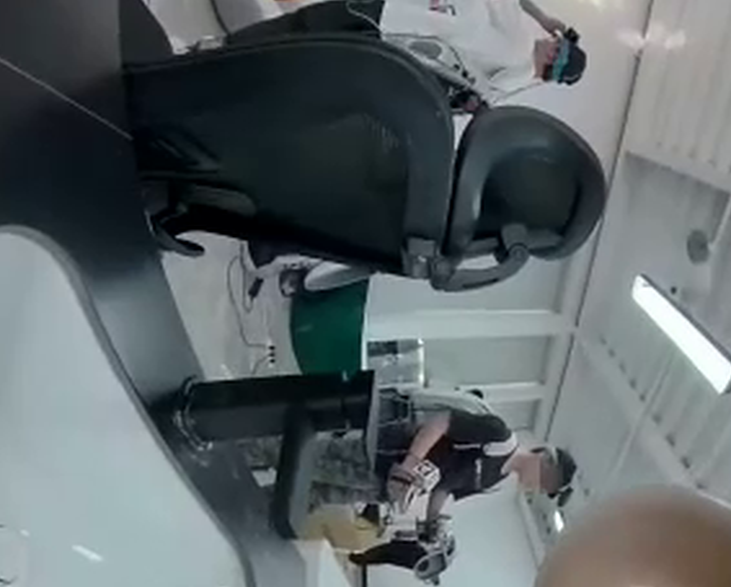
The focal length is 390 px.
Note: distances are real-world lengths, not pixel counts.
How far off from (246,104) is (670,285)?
3064mm

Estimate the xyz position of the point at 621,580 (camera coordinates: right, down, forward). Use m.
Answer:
(0.081, 0.096, 0.087)

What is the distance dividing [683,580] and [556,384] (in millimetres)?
4767

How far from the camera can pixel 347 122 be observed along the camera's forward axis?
0.312m

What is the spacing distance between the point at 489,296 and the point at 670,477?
2547 millimetres

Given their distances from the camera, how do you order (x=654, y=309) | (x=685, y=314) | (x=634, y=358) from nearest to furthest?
(x=685, y=314) < (x=654, y=309) < (x=634, y=358)

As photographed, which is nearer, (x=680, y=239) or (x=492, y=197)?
(x=492, y=197)

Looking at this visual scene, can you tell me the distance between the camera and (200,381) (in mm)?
389

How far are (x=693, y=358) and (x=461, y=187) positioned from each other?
2143 millimetres

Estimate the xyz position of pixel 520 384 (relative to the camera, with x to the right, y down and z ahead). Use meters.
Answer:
(1.871, 1.077, 4.521)

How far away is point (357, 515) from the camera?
2684mm

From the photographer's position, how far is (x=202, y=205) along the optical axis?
2.156 ft

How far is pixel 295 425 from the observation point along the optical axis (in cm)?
33.0

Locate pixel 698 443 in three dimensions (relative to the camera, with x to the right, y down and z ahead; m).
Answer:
(2.204, 0.922, 1.836)

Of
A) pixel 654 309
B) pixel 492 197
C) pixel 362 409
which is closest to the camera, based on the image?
pixel 362 409

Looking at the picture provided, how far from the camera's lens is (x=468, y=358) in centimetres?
441.6

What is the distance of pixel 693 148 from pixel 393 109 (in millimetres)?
2972

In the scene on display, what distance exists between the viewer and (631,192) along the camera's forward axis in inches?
117.75

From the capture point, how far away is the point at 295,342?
326.7cm

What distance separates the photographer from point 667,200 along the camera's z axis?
244.0 cm

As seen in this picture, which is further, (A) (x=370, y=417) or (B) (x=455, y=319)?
(B) (x=455, y=319)

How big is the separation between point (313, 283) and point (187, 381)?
3.013 metres

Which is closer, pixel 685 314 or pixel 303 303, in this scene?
pixel 685 314
